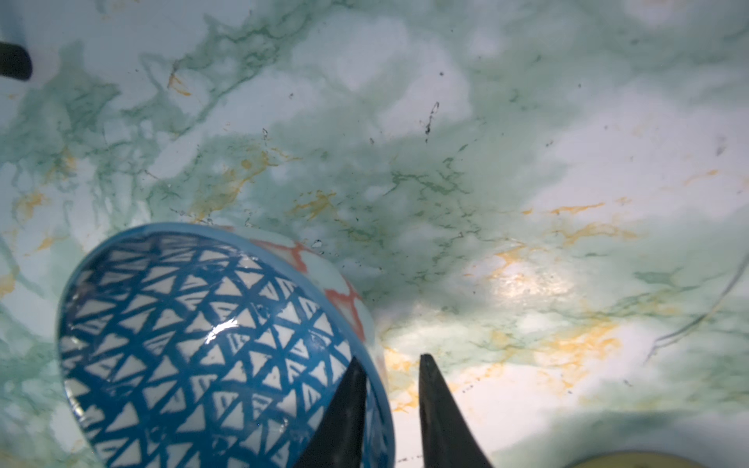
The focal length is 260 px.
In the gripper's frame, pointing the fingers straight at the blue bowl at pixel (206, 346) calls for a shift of 8.7 cm left and 2.0 cm down.
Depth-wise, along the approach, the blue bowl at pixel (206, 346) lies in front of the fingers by 2.5 cm.
